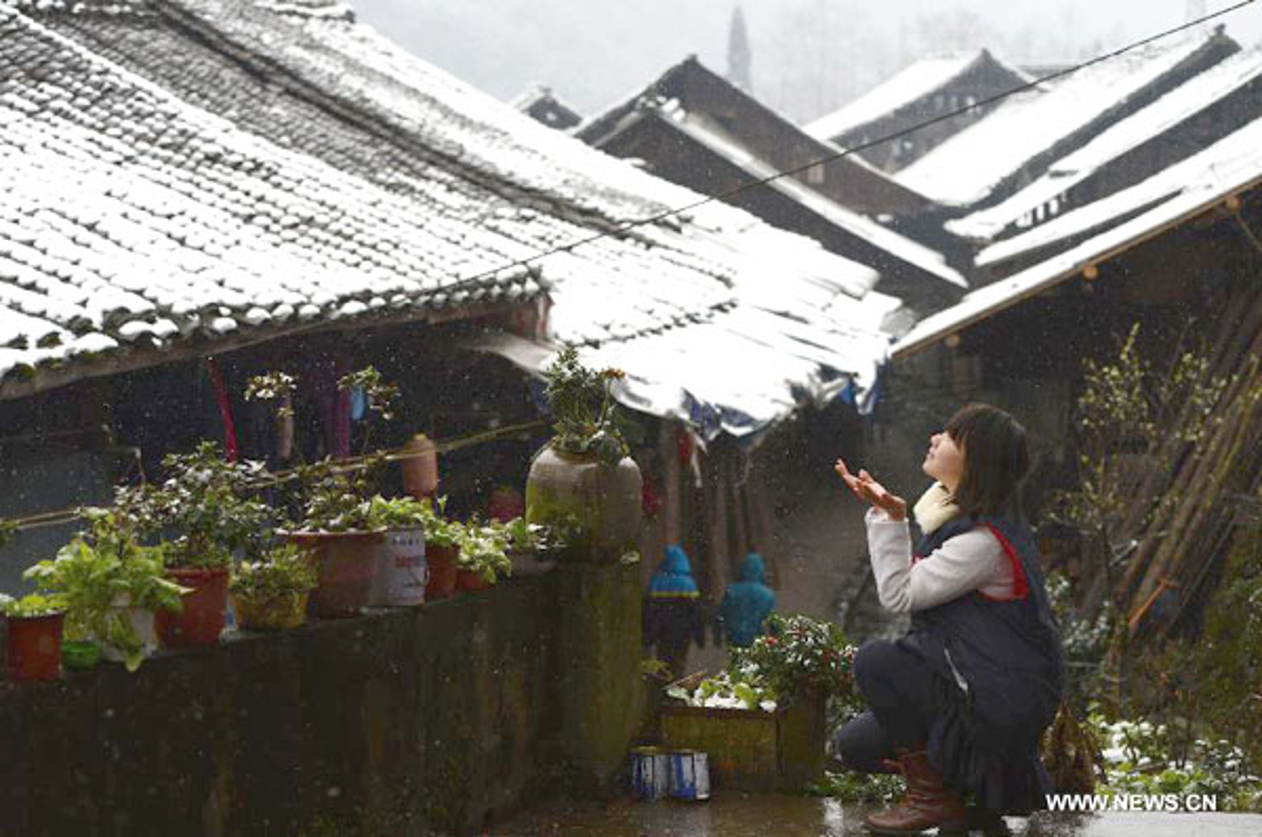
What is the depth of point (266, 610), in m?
4.871
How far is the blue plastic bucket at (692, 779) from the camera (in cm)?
640.6
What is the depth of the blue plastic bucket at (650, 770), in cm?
641.0
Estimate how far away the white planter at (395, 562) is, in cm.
547.3
